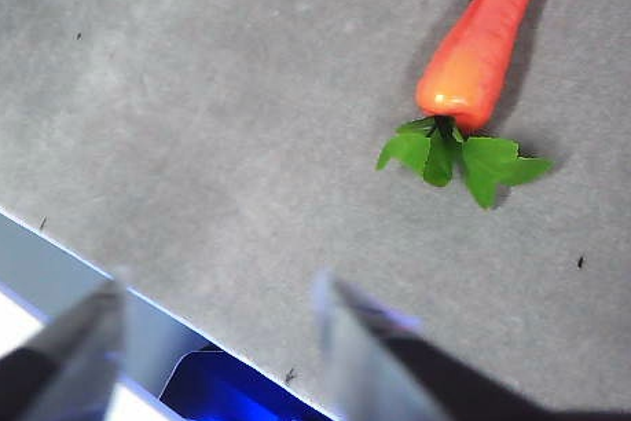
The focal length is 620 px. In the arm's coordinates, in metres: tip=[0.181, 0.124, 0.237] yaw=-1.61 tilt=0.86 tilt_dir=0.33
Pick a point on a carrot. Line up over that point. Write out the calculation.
Carrot: at (463, 79)
Where the gripper would land: (387, 385)
Offset right in the picture ~ 0.061 m
Offset up in the picture ~ 0.153 m
Picture right, in the arm's axes = (cos(yaw), sin(yaw)) = (cos(-1.61), sin(-1.61)) = (-0.039, -0.999)
Picture up, in the arm's axes = (-sin(yaw), cos(yaw)) = (0.999, -0.039)
Move = offset right * picture right + offset up * picture up = 0.061 * (-0.039, -0.999) + 0.153 * (0.999, -0.039) = (0.150, -0.067) m
Goal = tip + move = (0.181, 0.124) + (0.150, -0.067) = (0.331, 0.057) m
Distance to move = sqrt(0.150**2 + (-0.067)**2) = 0.164 m
Lined up before the move (within 0.02 m)? 0.164 >= 0.02, so no
